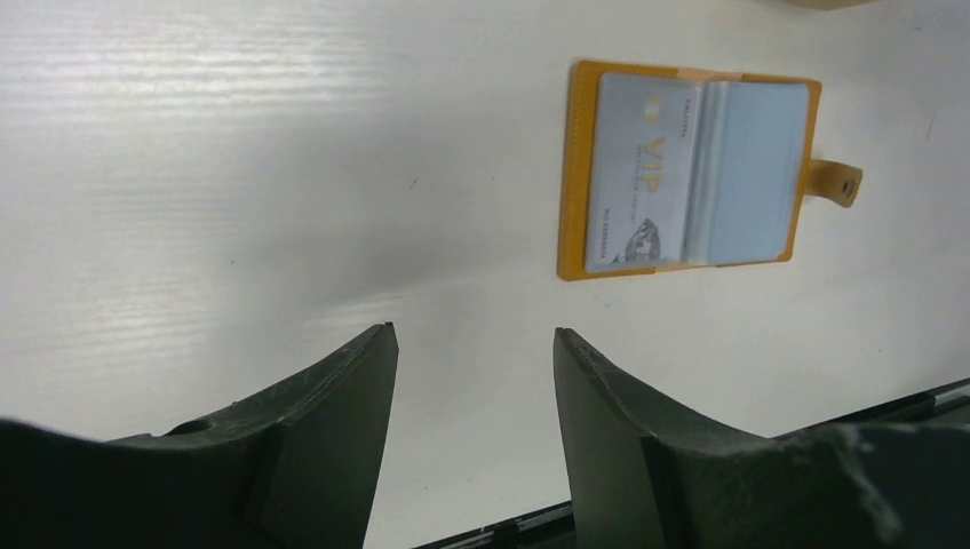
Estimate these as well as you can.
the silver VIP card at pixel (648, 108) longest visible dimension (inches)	3.6
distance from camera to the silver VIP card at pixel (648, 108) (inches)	9.3
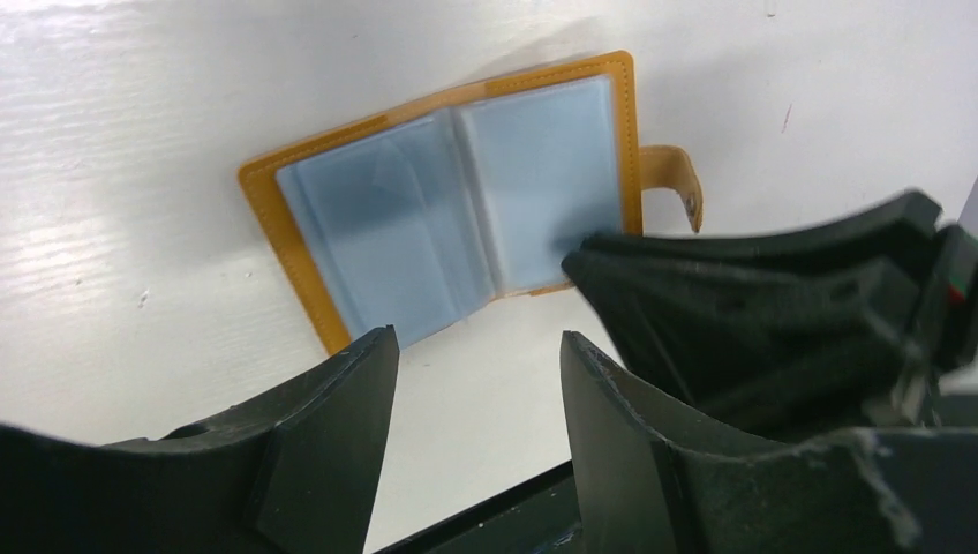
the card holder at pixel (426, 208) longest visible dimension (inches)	6.5
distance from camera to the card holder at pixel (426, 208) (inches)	8.1
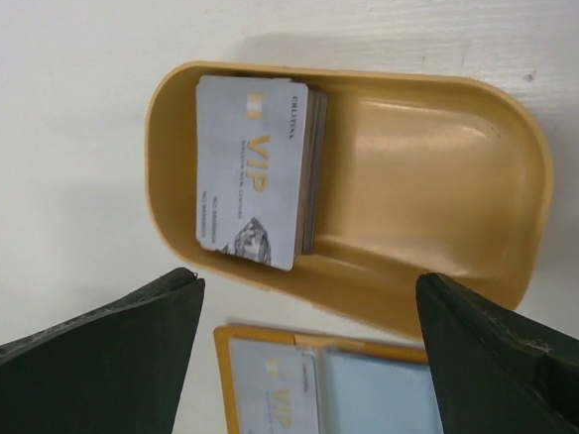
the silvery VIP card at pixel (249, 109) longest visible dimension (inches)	3.4
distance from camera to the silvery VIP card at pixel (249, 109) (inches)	7.9
